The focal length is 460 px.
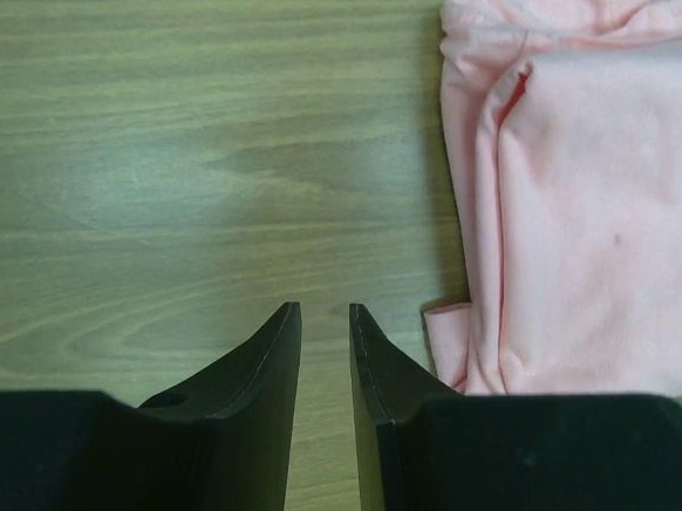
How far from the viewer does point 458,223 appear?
224 millimetres

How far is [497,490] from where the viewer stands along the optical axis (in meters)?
0.03

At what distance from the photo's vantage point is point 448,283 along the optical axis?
0.23m

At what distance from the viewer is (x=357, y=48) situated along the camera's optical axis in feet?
0.66

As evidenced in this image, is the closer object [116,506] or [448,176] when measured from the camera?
[116,506]

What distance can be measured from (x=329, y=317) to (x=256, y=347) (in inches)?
4.78

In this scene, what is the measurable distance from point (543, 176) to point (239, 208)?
13.0cm

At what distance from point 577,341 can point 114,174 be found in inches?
8.84

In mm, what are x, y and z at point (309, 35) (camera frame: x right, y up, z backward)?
(-13, 95, -197)

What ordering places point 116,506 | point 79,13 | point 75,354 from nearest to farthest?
point 116,506 < point 79,13 < point 75,354

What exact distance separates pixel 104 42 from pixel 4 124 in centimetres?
5.3

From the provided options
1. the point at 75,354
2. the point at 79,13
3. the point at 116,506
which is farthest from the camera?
the point at 75,354

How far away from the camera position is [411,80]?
8.18 inches

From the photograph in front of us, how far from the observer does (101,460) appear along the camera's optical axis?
0.04 metres

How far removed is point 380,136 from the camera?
21.0cm

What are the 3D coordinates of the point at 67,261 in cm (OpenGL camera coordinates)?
(-12.0, -0.3, -19.9)

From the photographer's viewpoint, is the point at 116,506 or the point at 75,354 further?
the point at 75,354

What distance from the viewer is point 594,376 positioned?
8.61 inches

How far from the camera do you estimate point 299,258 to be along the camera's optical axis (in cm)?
21.5

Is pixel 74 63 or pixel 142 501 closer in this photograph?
pixel 142 501

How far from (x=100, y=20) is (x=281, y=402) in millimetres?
173

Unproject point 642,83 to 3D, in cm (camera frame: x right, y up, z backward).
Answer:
(11.4, 6.5, -17.1)

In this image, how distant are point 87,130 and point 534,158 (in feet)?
0.60
